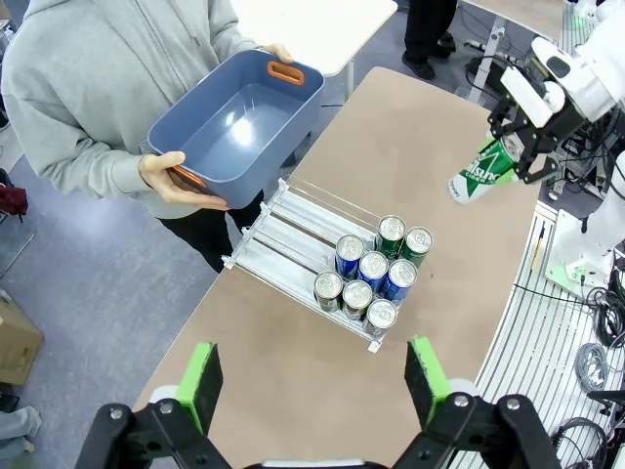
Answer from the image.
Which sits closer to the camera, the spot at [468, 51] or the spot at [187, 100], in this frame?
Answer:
the spot at [187, 100]
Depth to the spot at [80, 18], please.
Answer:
0.38 m
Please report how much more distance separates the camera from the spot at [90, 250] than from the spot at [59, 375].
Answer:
0.32 m
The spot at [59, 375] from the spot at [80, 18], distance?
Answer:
1.90 m
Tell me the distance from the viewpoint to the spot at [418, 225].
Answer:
0.79 m
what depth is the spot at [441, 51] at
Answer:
2.28 m
